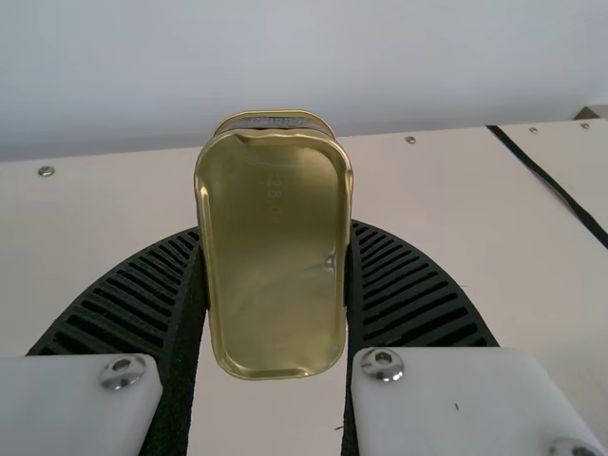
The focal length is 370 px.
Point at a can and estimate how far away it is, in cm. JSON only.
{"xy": [273, 173], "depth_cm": 10.7}
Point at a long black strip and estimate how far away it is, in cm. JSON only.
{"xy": [585, 218], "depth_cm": 48.5}
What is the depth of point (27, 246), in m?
0.32
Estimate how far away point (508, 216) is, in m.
0.46
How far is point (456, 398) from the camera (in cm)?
6.1
